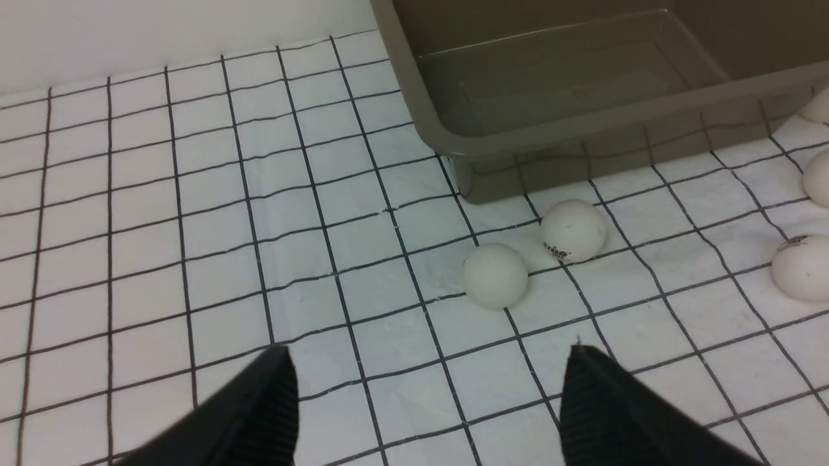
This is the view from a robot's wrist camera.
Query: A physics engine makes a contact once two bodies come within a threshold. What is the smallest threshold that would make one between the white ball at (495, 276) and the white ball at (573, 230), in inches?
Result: 1.0
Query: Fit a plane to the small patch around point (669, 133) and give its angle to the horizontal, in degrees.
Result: 77
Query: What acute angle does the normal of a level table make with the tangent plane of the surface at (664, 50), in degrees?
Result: 87
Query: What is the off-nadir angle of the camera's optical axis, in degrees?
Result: 36
